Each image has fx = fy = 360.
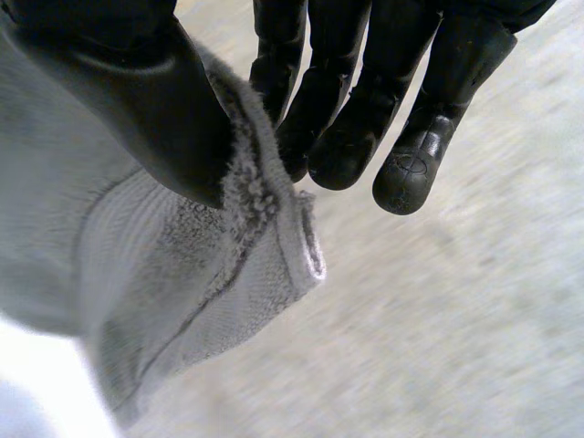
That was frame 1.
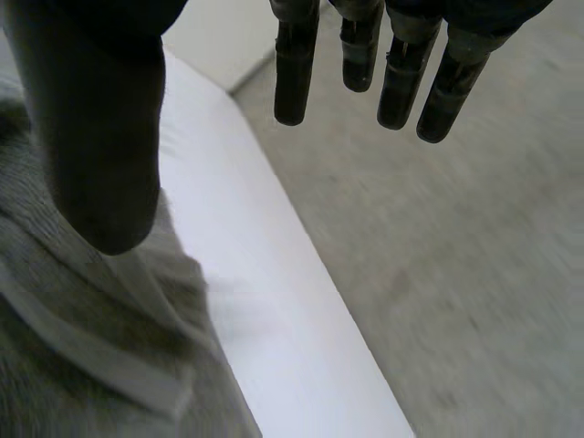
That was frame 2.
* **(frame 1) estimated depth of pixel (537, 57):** 0.564 m
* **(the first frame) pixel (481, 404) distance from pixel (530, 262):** 0.209 m
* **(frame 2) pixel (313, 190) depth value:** 0.729 m
